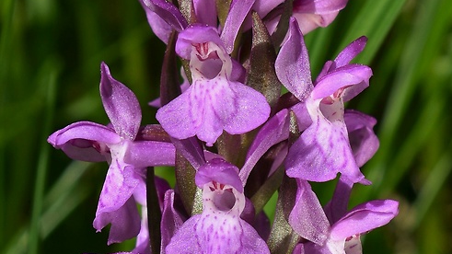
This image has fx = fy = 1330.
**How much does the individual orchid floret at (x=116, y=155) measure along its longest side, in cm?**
around 1.9 cm

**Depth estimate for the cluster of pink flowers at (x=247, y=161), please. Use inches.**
around 5.5 in

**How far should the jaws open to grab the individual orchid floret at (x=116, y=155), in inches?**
around 0.5 in

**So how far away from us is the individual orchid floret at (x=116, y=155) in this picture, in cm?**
around 14.4 cm

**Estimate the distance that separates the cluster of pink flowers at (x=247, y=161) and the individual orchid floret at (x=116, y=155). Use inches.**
around 0.6 in

